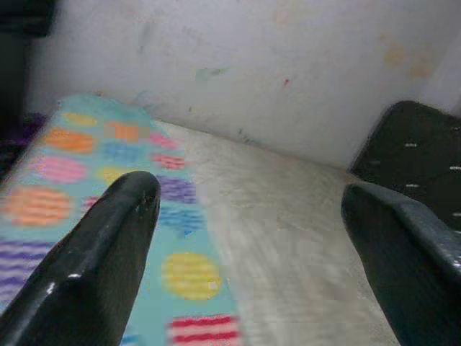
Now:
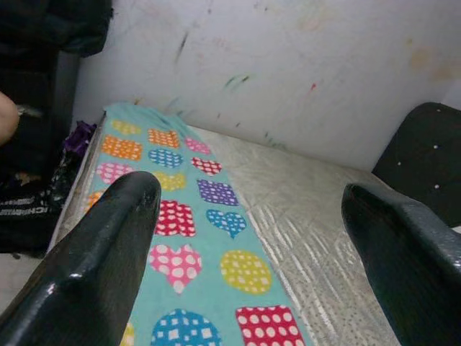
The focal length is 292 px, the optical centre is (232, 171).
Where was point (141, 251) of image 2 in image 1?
on the gripper
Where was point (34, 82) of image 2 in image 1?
out of view
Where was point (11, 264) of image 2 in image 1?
out of view
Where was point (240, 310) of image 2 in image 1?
[175, 319]
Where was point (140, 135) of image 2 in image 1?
[95, 127]
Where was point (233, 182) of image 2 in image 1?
[194, 179]
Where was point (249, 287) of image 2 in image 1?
[191, 294]
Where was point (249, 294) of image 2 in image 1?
[190, 301]
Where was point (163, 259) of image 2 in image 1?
hidden
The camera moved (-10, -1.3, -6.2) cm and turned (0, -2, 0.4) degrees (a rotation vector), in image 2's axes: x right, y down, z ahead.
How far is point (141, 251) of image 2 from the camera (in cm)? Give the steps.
Same point in image 1: it moves with the camera, so can't triangulate
Estimated depth ≈ 8.4 cm
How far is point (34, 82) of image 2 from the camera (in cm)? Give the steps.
Same point in image 1: out of view, so can't triangulate
Estimated depth ≈ 92.1 cm
